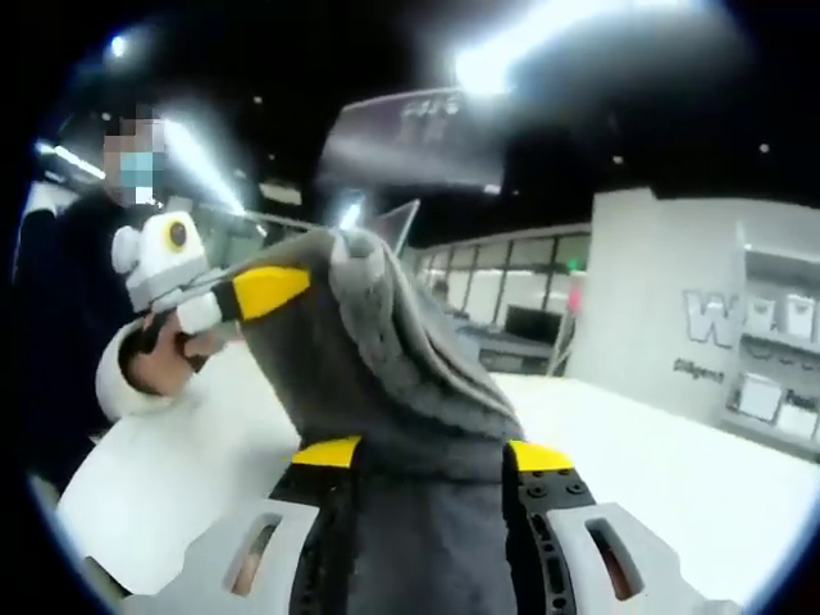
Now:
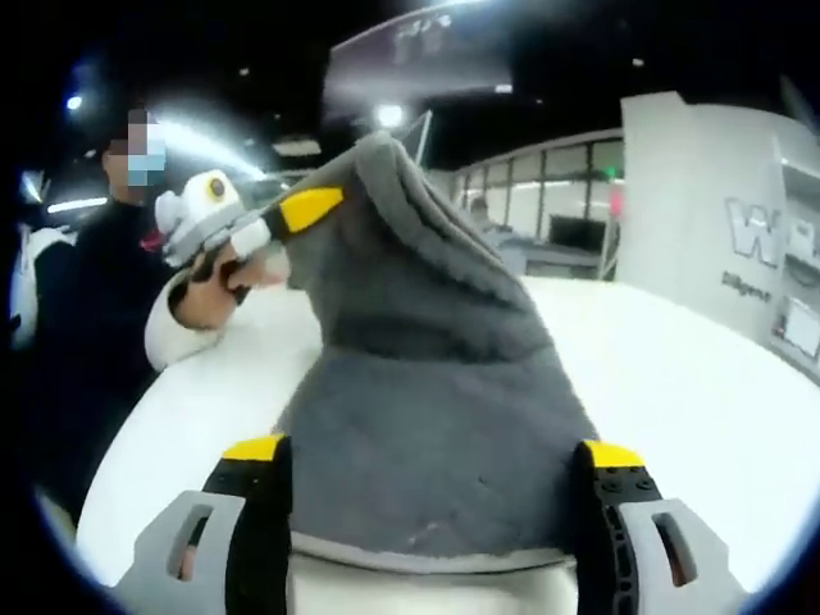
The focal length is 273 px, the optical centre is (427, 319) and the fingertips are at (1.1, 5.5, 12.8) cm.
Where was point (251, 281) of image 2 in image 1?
[208, 351]
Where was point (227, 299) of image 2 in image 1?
[182, 366]
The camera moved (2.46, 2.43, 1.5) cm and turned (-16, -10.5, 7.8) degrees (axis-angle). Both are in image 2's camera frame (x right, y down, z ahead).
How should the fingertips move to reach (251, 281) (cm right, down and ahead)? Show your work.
Same point in image 1: (208, 351)
Lens distortion: too large to triangulate
Depth ≈ 23.7 cm
Right of the camera ≈ -18.1 cm
Down from the camera ≈ -3.9 cm
Offset = (right, down, depth) - fingertips = (-18.1, -3.9, 23.7) - (1.1, 5.5, 12.8) = (-19.2, -9.4, 10.9) cm
Between the fingers? no
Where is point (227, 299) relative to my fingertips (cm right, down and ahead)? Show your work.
Same point in image 1: (182, 366)
Lens distortion: too large to triangulate
Depth ≈ 23.4 cm
Right of the camera ≈ -21.5 cm
Down from the camera ≈ -2.2 cm
Offset = (right, down, depth) - fingertips = (-21.5, -2.2, 23.4) - (1.1, 5.5, 12.8) = (-22.6, -7.7, 10.6) cm
Between the fingers? no
